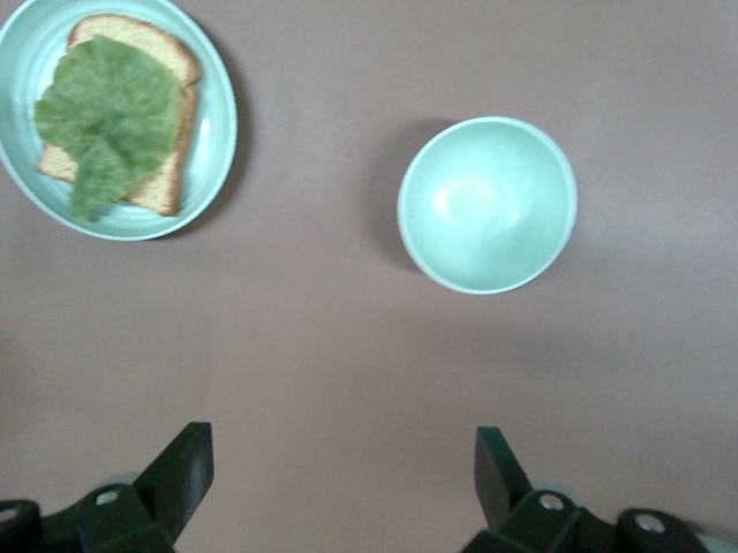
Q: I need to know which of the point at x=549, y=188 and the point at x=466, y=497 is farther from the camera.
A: point at x=466, y=497
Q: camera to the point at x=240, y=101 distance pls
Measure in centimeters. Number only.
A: 37.7
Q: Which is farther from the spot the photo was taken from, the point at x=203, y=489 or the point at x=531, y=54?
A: point at x=531, y=54
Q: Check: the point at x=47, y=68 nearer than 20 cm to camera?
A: No.
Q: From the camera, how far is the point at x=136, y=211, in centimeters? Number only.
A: 39.4
